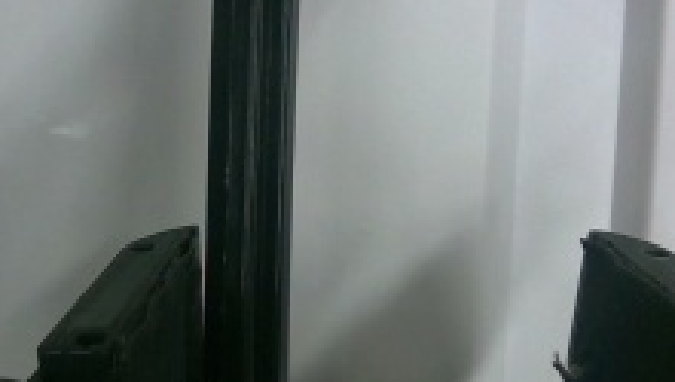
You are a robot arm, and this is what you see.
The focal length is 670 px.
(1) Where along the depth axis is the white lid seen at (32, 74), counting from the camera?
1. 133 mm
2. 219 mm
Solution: 1
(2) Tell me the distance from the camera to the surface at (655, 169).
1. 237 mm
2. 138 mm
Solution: 2
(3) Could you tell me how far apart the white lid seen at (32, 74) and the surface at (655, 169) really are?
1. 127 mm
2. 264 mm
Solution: 1
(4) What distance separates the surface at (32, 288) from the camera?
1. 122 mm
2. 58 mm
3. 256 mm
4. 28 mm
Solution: 1
